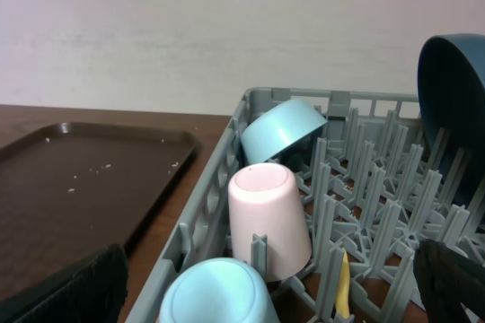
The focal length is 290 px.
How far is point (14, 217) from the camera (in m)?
0.342
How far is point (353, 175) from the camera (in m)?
0.407
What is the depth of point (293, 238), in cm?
24.4
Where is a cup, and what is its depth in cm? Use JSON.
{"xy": [266, 209], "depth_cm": 22.4}
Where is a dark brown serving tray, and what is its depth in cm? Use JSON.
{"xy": [74, 182], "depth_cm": 40.3}
